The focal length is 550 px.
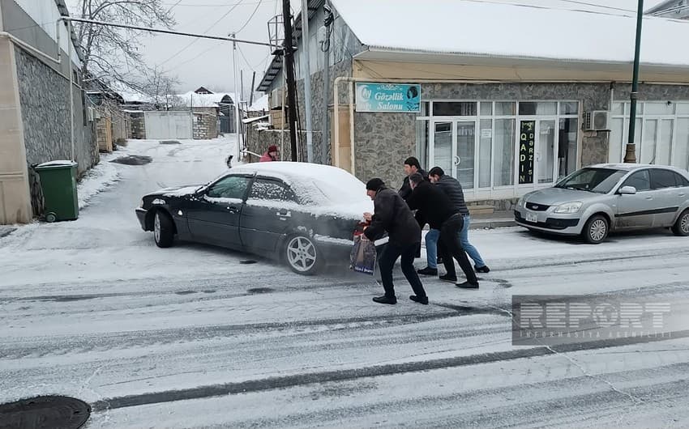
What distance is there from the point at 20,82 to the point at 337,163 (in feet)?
21.5

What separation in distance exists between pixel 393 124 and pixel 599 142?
6.36 meters

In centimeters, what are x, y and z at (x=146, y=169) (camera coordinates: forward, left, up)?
(2266, 818, 186)

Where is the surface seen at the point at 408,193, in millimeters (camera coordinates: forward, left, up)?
(8031, -943, 314)

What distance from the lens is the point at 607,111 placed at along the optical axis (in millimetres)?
15031

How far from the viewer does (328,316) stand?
19.7ft

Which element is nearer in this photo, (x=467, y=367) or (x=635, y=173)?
(x=467, y=367)

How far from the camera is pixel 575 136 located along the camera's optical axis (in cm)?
1512

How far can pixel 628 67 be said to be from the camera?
48.4 feet

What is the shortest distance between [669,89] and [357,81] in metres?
10.0

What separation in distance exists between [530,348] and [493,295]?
5.87 feet

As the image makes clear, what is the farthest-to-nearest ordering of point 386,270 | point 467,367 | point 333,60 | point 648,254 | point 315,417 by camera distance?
point 333,60 > point 648,254 > point 386,270 > point 467,367 > point 315,417

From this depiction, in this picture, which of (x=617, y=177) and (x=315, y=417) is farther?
(x=617, y=177)

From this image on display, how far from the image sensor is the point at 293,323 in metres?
5.75

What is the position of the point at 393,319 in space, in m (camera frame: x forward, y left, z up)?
(5.93, -0.53, -1.13)

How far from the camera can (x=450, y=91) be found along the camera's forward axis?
44.0ft

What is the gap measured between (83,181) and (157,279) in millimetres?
11166

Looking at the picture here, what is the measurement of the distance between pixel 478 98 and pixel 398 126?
94.5 inches

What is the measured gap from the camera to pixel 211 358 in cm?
476

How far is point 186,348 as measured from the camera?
197 inches

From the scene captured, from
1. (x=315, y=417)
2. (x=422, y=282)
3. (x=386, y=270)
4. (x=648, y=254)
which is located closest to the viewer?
(x=315, y=417)

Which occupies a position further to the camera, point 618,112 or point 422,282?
point 618,112

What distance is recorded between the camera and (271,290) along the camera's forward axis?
6965mm
